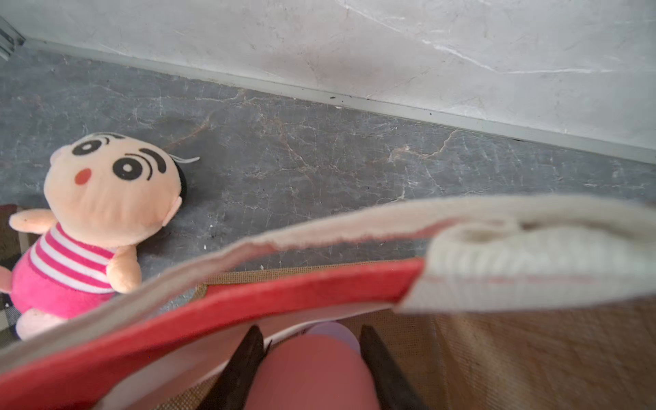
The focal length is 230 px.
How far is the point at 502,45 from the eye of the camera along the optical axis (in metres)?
0.235

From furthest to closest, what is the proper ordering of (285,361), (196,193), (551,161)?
(551,161) > (196,193) > (285,361)

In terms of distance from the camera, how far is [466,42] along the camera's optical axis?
0.239 meters

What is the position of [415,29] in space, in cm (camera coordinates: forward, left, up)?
(23.9, -10.3, 17.1)

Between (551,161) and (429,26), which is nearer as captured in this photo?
(429,26)

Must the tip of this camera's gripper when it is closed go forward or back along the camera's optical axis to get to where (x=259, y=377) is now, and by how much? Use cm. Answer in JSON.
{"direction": "back", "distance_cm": 2.1}

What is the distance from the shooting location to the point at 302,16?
0.252 meters

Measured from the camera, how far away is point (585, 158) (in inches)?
12.16

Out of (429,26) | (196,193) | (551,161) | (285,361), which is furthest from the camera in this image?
(551,161)

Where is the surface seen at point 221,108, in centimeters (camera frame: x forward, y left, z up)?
(31.5, 13.1, 12.4)

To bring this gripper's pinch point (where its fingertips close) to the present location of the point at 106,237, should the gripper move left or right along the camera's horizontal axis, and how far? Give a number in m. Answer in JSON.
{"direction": "left", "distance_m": 0.183}

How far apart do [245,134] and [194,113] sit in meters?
0.077

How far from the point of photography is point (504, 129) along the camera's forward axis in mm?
314

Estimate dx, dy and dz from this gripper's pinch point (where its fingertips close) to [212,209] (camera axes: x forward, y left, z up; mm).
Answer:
(179, 126, 46)

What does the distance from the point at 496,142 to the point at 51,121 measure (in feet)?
1.975

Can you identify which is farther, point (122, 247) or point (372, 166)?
point (372, 166)

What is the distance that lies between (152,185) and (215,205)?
0.076 meters

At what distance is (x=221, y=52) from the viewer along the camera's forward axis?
1.018ft

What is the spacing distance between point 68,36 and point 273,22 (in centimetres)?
34.0

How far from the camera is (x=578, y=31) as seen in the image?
8.32 inches

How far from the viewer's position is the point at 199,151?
295mm

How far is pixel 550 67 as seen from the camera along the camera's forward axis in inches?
9.48

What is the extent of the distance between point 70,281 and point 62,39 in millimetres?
378

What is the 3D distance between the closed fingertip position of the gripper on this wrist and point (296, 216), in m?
0.186

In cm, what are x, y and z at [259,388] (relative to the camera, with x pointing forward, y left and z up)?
(7.0, 1.7, -5.2)

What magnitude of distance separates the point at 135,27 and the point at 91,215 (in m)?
0.266
